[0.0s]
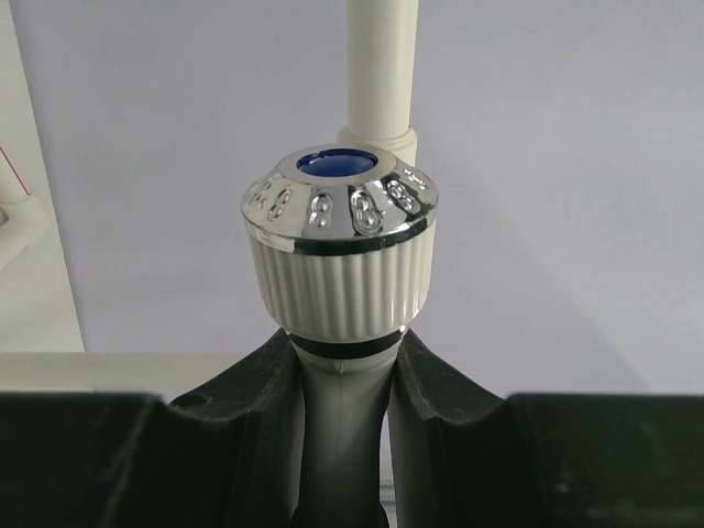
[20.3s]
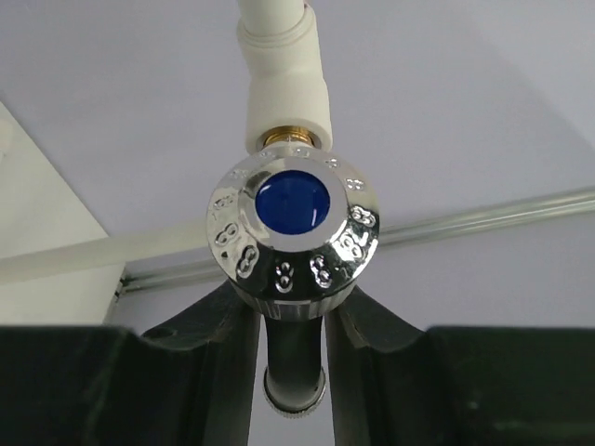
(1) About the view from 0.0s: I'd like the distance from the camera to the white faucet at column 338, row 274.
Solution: Relative to the camera, the white faucet at column 338, row 274 sits at a depth of 0.08 meters.
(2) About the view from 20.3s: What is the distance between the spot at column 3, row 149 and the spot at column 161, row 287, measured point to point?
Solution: Going straight from the spot at column 3, row 149 to the spot at column 161, row 287 covers 0.34 meters.
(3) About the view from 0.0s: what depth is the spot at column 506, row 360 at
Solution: The camera sees the spot at column 506, row 360 at a depth of 0.57 meters.
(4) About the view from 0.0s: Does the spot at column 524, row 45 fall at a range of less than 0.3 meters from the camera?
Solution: no
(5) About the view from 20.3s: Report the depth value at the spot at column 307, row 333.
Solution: The camera sees the spot at column 307, row 333 at a depth of 0.10 meters.
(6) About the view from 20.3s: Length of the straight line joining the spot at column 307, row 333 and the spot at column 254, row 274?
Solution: Measured in 3D, the distance from the spot at column 307, row 333 to the spot at column 254, row 274 is 0.03 meters.
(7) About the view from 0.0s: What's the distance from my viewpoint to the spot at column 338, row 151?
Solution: The spot at column 338, row 151 sits 0.10 meters from the camera.
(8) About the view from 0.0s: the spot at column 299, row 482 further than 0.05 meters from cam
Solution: yes
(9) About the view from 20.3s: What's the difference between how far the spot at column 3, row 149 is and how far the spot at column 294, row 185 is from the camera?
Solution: The distance from the camera to the spot at column 3, row 149 exceeds that to the spot at column 294, row 185 by 0.36 meters.
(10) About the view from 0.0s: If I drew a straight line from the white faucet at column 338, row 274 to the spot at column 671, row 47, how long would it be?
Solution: Measured in 3D, the distance from the white faucet at column 338, row 274 to the spot at column 671, row 47 is 0.55 meters.
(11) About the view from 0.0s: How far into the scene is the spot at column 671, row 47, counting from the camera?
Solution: Relative to the camera, the spot at column 671, row 47 sits at a depth of 0.45 meters.
